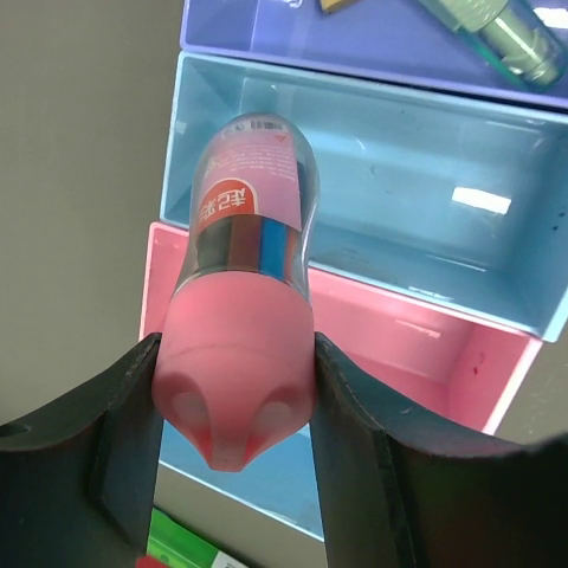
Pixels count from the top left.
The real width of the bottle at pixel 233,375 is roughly 3.6 cm.
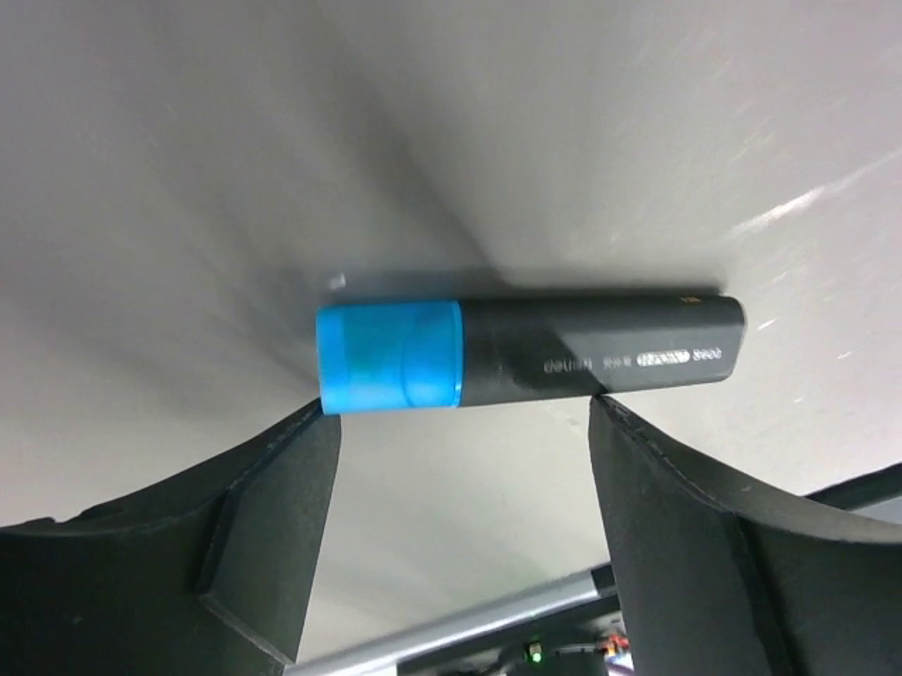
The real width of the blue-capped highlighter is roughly 2.5 cm.
